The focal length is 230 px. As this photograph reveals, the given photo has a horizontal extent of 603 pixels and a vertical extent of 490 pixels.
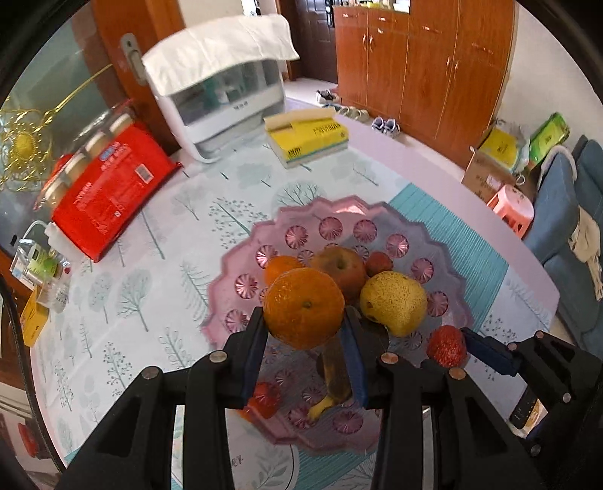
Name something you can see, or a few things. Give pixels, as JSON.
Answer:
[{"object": "pink glass fruit bowl", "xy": [263, 234]}]

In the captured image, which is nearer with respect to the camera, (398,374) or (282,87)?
(398,374)

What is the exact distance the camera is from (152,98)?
377 millimetres

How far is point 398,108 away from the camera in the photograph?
146.9 cm

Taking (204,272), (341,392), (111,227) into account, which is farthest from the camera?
(111,227)

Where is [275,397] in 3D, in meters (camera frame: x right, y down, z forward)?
(-0.024, 0.141, 0.200)

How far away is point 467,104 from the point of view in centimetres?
96.9

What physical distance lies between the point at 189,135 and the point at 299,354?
422mm

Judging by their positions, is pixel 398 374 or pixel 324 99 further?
pixel 324 99

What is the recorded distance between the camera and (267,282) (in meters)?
0.248

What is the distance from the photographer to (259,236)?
0.880 feet

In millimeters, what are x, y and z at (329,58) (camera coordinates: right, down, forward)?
(353, -2347, 2001)

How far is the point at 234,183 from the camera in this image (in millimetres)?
411

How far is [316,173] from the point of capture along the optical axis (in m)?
0.399

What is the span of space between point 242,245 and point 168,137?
45.0 centimetres

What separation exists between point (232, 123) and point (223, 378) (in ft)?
1.511

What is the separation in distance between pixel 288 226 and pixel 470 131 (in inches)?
65.17

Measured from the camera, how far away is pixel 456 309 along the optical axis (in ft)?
0.648
